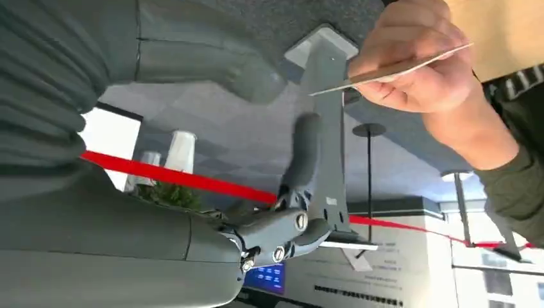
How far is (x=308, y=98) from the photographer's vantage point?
132.7 cm

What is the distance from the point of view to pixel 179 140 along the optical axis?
8.676 feet

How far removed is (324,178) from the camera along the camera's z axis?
1228 mm
